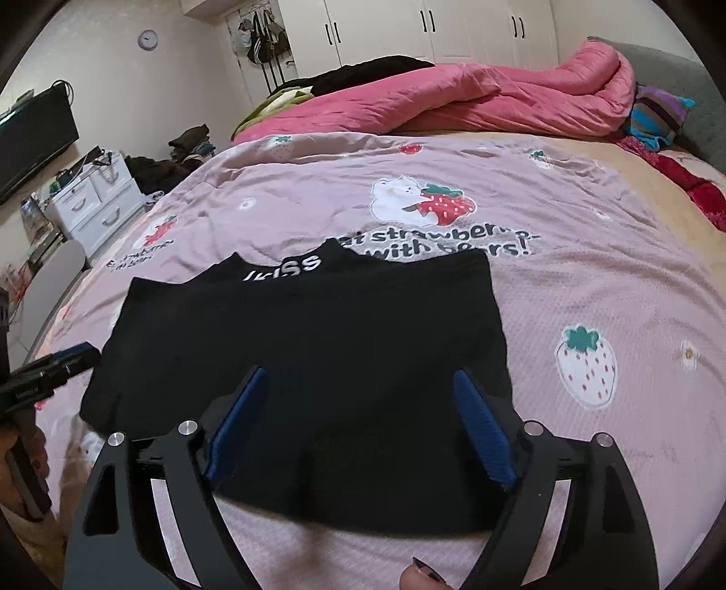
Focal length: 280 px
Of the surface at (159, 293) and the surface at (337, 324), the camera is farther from the surface at (159, 293).
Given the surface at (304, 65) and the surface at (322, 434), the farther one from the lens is the surface at (304, 65).
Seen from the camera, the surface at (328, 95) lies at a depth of 69.4 cm.
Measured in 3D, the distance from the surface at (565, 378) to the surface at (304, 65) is 274.0 cm.
